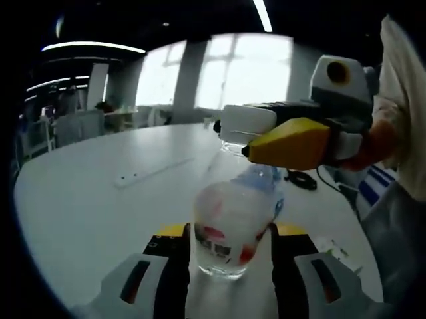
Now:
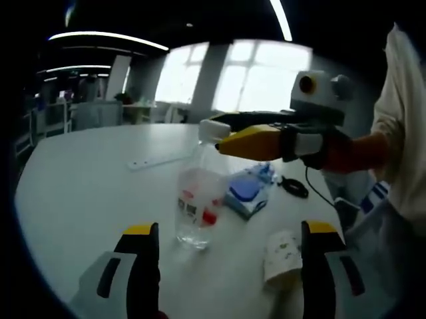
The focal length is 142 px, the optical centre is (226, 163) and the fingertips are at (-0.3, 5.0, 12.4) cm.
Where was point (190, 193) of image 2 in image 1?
[218, 232]
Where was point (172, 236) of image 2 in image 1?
[194, 267]
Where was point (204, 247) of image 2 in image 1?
[240, 275]
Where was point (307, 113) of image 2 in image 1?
[340, 106]
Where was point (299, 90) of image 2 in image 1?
[328, 79]
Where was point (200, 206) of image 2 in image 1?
[236, 245]
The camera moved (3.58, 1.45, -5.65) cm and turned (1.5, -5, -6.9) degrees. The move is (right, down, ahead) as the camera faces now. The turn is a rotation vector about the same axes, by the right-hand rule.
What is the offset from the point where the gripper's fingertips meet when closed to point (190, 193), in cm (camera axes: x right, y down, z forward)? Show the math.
Same point in image 1: (218, 232)
Lens distortion: small
With the camera's turn undone = (218, 232) rotated by (-1.5, 5, 6.9) degrees = (222, 236)
Shift in y = 236 - 193 = 43 px
Pixels from centre = 236 - 163 = 73 px
Depth = (focal length * move down - pixels from centre * move ahead) / shift = (142 * 1.45 - 73 * (-5.65)) / 43 = (205.9 - (-412.45)) / 43 = 618.35 / 43 = 14.4 cm
Right of the camera ~ -3.9 cm
Down from the camera ~ 3.2 cm
From the fingertips = (right, down, depth) - fingertips = (-3.9, 3.2, 14.4) - (-0.3, 5.0, 12.4) = (-3.6, -1.8, 2.0) cm
Between the fingers? no
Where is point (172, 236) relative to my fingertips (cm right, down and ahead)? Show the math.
Same point in image 1: (194, 267)
Lens distortion: too large to triangulate
Depth ~ 19.0 cm
Right of the camera ~ -8.6 cm
Down from the camera ~ 11.4 cm
From the fingertips = (right, down, depth) - fingertips = (-8.6, 11.4, 19.0) - (-0.3, 5.0, 12.4) = (-8.3, 6.4, 6.6) cm
Between the fingers? no
